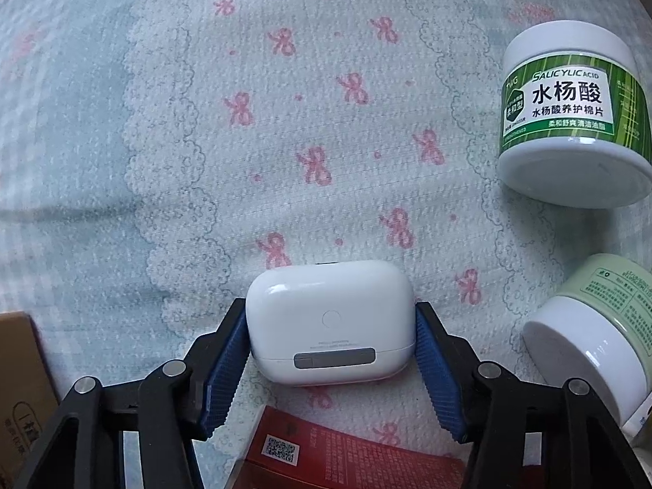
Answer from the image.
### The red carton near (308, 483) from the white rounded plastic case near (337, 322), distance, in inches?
Straight line: 2.5 inches.

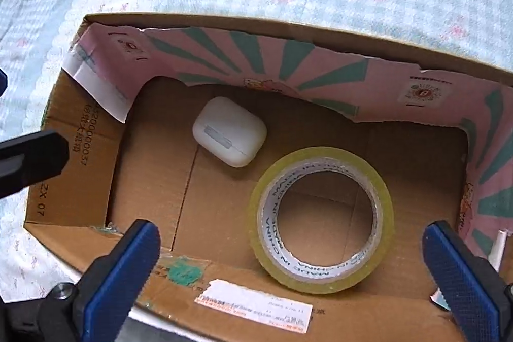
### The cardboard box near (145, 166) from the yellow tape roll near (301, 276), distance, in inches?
Straight line: 6.6 inches.

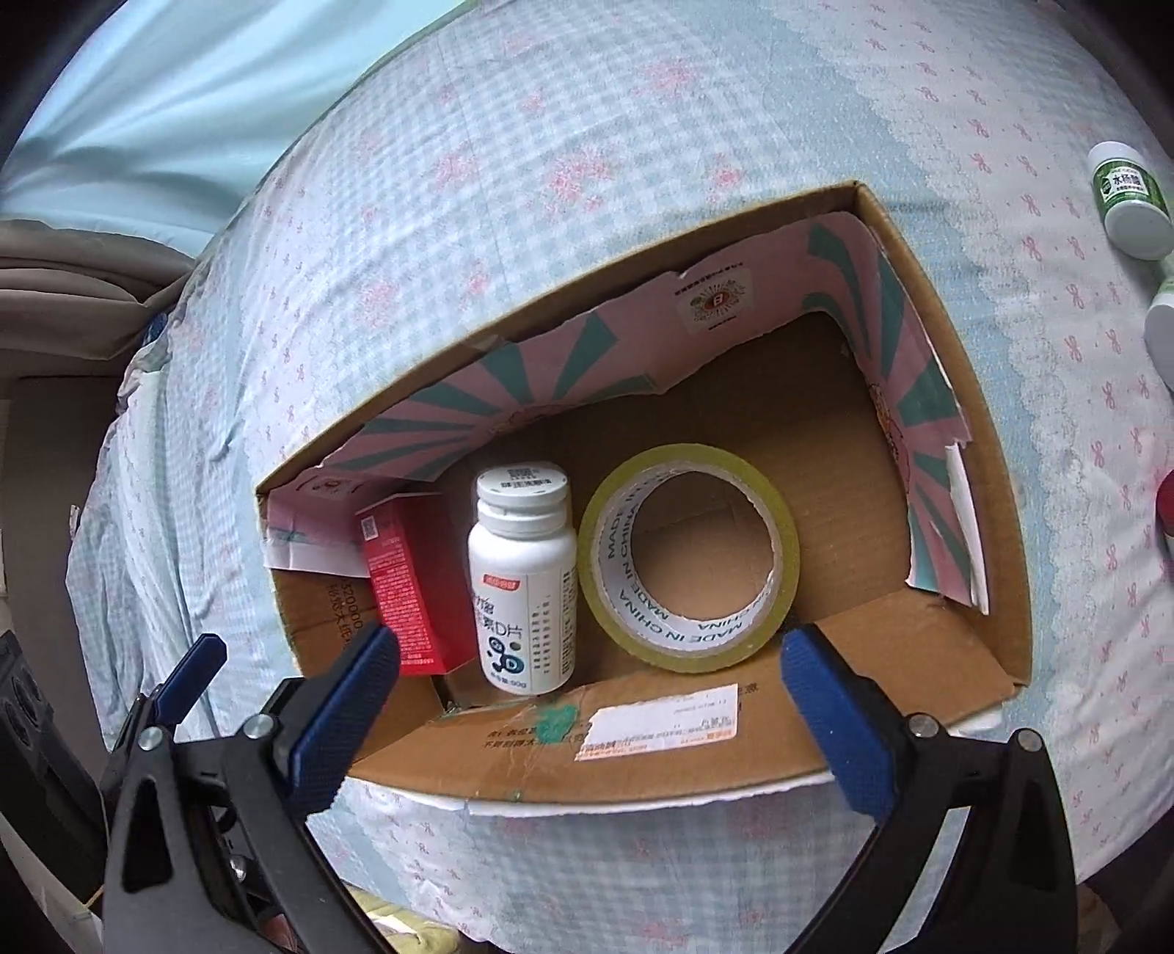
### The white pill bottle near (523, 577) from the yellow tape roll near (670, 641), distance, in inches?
Straight line: 2.8 inches.

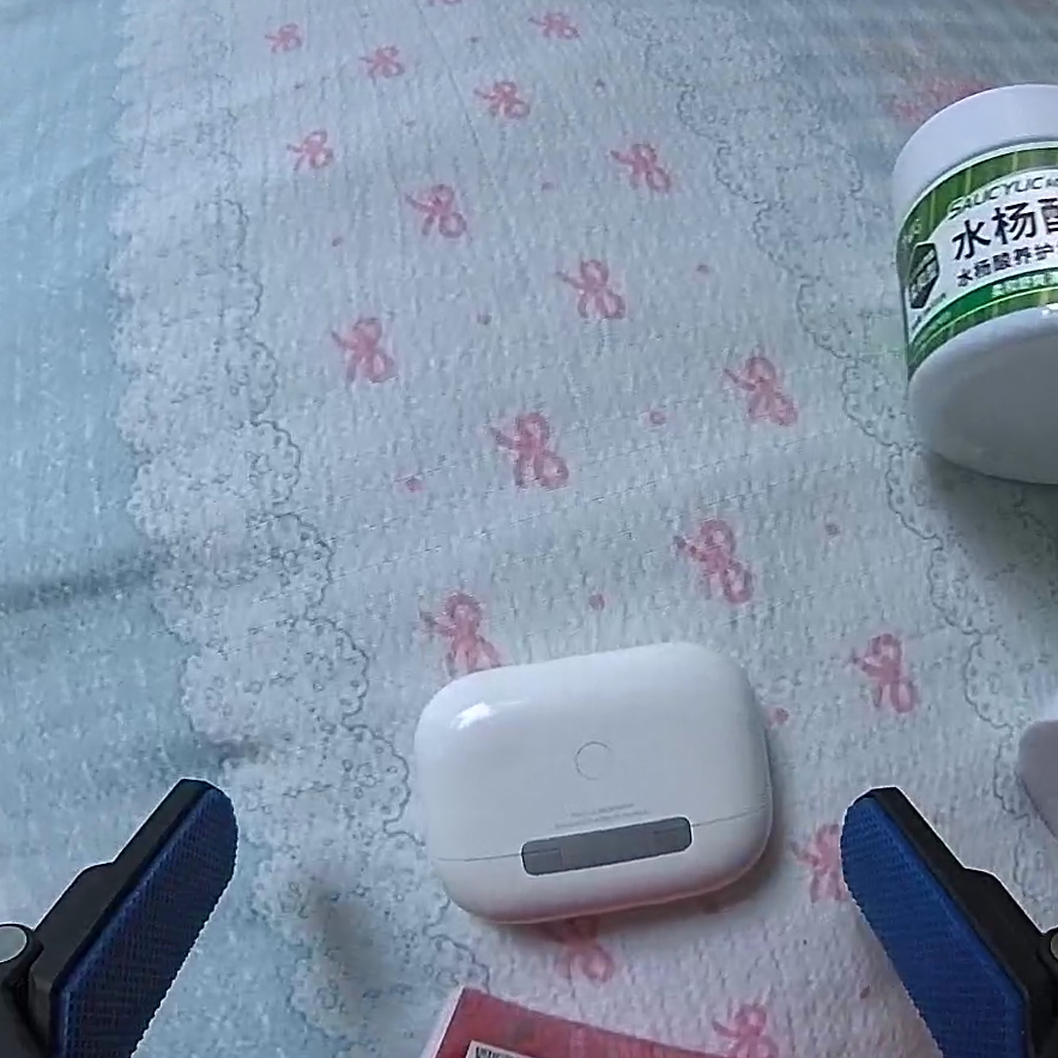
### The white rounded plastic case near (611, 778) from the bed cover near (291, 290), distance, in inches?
Straight line: 5.3 inches.

